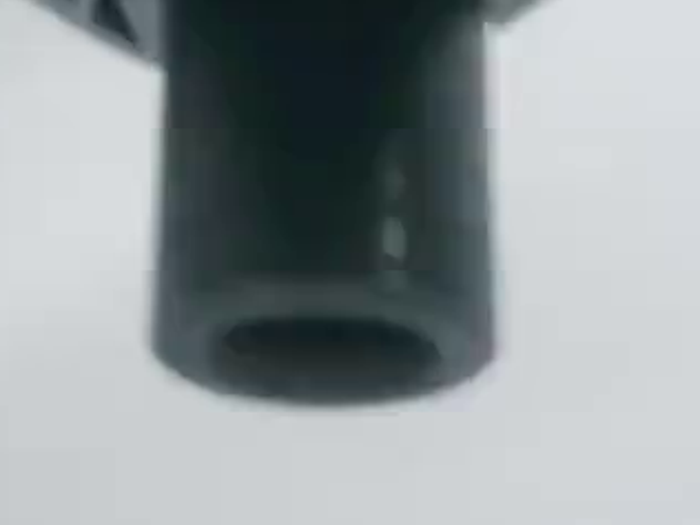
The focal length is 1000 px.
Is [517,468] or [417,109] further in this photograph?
[517,468]

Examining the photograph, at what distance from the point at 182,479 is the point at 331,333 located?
79mm

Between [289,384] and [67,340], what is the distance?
73 millimetres

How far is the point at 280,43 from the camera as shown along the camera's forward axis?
101 millimetres

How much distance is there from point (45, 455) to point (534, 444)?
8.6 centimetres

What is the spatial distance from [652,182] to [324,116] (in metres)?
0.079

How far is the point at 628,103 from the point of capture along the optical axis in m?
0.158

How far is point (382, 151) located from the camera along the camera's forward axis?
0.328ft

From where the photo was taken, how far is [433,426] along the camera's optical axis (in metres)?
0.177

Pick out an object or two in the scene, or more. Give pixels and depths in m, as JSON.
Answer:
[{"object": "black sleeve", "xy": [320, 178], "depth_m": 0.098}]

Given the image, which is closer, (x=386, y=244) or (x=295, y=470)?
(x=386, y=244)

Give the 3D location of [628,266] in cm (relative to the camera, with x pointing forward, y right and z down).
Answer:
(16.7, 4.3, 0.0)

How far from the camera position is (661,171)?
16.1 cm

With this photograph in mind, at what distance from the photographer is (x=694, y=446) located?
0.177m

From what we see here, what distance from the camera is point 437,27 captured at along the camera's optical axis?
107 mm

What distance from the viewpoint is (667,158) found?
161 millimetres

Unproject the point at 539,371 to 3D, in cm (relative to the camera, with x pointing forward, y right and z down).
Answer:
(17.3, 3.1, 1.8)
